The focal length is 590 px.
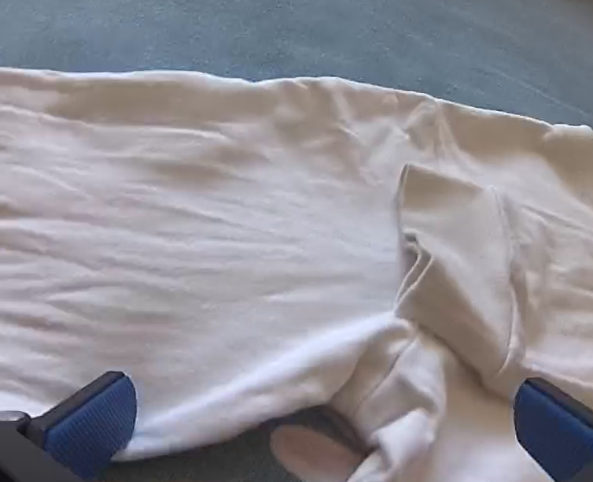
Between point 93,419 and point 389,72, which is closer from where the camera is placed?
point 93,419

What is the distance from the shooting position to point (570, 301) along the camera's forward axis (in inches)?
8.73

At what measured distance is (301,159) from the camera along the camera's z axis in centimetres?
22.2

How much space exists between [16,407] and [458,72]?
28.2 centimetres

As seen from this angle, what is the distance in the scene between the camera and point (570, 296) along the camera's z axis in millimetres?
224

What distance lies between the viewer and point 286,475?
15.1cm

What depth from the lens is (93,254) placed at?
6.62 inches

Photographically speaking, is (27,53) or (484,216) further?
(484,216)

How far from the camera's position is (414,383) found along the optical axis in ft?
0.533

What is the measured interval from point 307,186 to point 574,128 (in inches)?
7.05

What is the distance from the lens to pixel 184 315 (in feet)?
0.551

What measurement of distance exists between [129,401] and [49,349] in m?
0.031

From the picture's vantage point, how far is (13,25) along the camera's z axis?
211mm

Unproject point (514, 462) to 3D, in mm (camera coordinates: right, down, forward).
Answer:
(72, 73, 175)

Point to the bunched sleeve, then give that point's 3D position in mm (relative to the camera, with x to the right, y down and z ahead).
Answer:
(403, 420), at (29, 50, 156)

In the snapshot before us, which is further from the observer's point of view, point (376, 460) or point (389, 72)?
point (389, 72)

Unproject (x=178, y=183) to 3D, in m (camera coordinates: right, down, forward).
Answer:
(-0.040, -0.019, 0.196)
